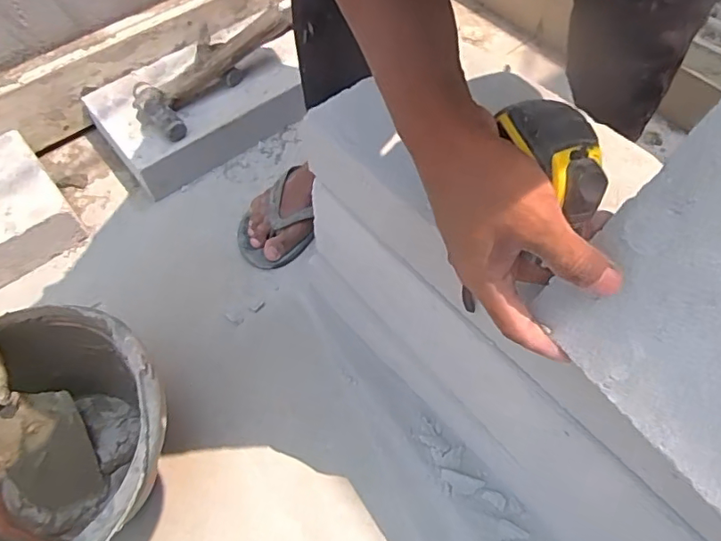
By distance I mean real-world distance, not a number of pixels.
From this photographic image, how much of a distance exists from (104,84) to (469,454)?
772 millimetres

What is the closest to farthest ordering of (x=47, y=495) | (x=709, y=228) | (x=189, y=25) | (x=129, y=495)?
(x=709, y=228) → (x=129, y=495) → (x=47, y=495) → (x=189, y=25)

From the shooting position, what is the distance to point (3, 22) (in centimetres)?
70.9

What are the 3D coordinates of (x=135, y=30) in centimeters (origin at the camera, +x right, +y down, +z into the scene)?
(-35.0, -37.3, 81.3)

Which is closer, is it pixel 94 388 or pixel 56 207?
pixel 94 388

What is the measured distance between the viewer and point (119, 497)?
1.455 ft

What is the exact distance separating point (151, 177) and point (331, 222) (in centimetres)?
34.0

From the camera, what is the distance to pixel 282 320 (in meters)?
0.71

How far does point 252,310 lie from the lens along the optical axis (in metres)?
0.73

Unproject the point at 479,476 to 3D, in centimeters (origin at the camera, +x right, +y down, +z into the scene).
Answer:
(13.2, 23.1, 59.6)

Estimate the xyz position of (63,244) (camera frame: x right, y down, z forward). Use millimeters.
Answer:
(-432, -37, 753)

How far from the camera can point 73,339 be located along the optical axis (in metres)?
0.58

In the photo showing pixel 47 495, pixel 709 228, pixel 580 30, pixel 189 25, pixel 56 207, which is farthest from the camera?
pixel 189 25

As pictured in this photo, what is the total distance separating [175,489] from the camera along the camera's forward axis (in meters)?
0.59

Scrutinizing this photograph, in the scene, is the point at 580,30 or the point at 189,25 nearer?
the point at 580,30

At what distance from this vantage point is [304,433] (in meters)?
0.63

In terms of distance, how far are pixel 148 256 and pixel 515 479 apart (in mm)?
585

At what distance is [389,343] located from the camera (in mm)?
632

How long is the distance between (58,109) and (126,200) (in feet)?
0.58

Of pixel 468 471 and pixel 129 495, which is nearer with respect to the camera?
pixel 129 495

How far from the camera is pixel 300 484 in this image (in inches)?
23.74

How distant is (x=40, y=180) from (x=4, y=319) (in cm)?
29.3

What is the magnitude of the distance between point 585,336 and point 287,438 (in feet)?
1.38
